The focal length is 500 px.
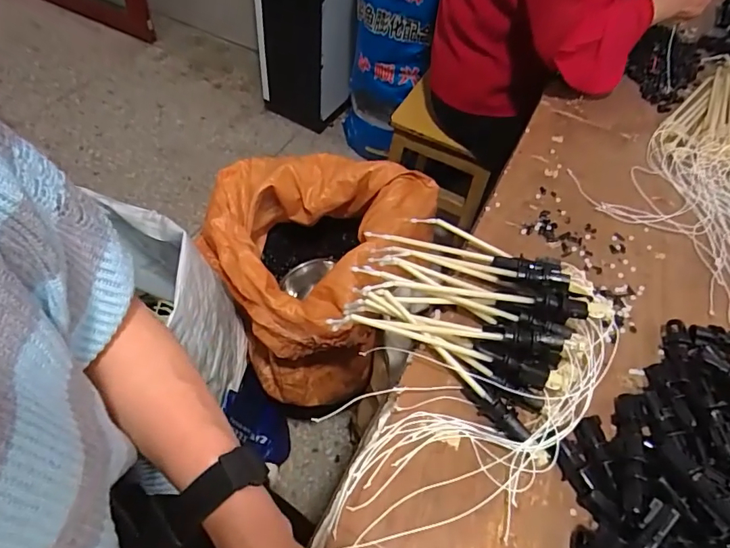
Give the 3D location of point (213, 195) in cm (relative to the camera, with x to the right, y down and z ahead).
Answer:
(-23.2, -12.0, 76.6)

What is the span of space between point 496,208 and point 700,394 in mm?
279

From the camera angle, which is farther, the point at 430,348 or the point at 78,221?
the point at 430,348

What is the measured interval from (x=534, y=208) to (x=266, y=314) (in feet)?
1.223

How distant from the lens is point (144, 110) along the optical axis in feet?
5.295

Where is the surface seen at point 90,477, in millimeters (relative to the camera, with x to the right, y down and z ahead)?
(-116, 86, 211)

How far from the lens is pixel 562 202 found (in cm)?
61.2

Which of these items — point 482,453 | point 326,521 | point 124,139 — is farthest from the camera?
point 124,139

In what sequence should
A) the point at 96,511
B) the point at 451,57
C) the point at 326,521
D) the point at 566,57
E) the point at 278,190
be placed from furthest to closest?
the point at 451,57, the point at 278,190, the point at 566,57, the point at 326,521, the point at 96,511

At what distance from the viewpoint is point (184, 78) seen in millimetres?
1721

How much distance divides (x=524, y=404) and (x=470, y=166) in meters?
0.637

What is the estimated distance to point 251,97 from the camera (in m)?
1.657

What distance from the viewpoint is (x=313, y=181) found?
0.863 m

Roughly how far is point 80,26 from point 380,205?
170.9cm

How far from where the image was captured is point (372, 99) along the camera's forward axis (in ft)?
4.446

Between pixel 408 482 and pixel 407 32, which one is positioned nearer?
pixel 408 482

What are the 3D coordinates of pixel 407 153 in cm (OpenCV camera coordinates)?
(9.2, -26.0, 107.2)

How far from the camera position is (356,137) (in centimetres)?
148.9

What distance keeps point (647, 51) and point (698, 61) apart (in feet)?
0.343

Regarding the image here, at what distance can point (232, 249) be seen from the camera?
0.702 metres

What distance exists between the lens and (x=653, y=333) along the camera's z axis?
1.672 ft

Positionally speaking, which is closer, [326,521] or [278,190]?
[326,521]

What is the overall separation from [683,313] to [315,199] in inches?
21.84
